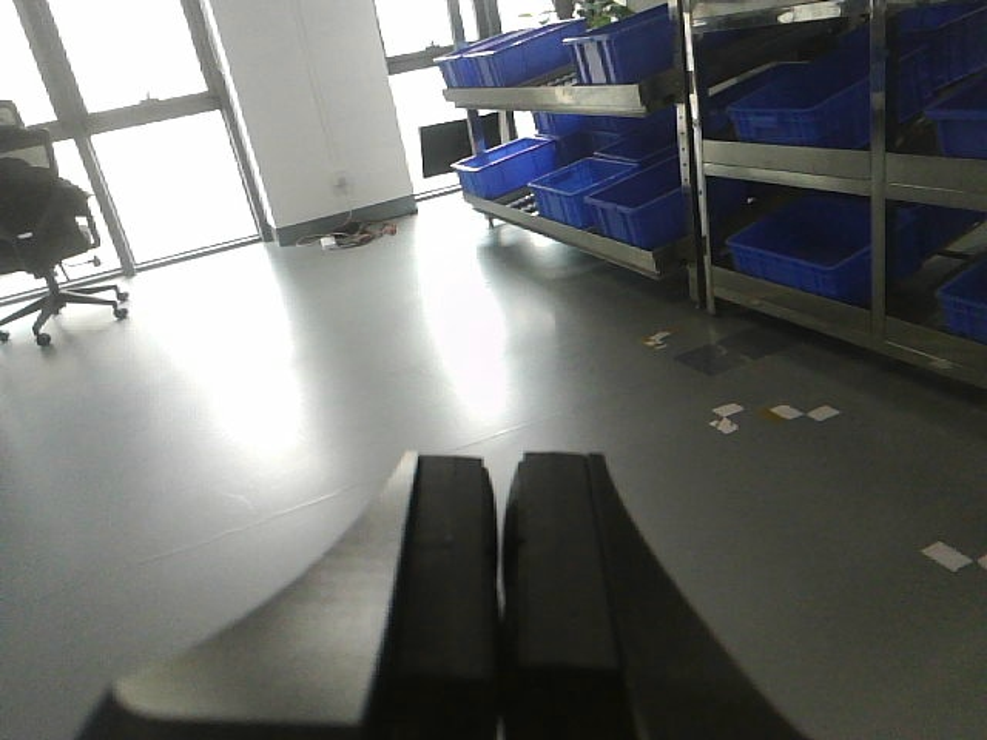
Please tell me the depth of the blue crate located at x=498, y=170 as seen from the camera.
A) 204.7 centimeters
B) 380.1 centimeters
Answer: B
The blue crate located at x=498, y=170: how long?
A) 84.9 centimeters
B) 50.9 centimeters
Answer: B
